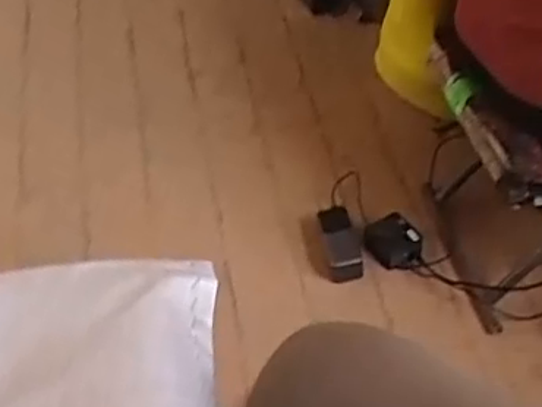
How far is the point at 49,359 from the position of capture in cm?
56.9

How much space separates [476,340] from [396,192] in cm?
29.3

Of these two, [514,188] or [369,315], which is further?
[369,315]

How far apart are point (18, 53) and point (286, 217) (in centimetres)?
67.6

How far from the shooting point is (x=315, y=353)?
61.4 centimetres

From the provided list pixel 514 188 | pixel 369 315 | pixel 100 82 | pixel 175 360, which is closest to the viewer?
pixel 175 360

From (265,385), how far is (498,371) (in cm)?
70.7

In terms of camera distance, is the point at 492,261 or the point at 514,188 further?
the point at 492,261

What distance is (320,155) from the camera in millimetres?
1525

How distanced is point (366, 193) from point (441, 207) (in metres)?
0.135

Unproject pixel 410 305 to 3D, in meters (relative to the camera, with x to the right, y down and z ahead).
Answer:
(0.227, 0.165, 1.341)

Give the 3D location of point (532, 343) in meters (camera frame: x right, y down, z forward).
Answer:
(0.402, 0.215, 1.255)

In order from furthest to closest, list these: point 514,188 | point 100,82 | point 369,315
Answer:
point 100,82, point 369,315, point 514,188

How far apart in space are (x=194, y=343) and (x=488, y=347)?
75.9 cm

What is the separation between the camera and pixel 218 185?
1.439 meters

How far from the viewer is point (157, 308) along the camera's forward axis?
2.027 feet

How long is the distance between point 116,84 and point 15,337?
1.186m

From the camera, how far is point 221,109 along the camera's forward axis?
1.738 metres

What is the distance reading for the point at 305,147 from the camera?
1518mm

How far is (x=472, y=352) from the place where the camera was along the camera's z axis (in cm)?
124.1

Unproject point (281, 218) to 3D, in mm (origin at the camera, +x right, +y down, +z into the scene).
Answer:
(20, 27, 1471)

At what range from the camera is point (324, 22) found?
1.923m
